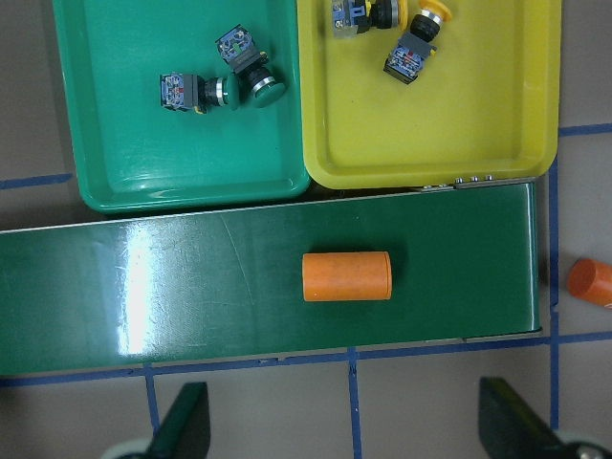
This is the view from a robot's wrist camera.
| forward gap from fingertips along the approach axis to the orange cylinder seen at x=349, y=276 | 0.251 m |
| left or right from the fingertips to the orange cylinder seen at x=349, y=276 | right |
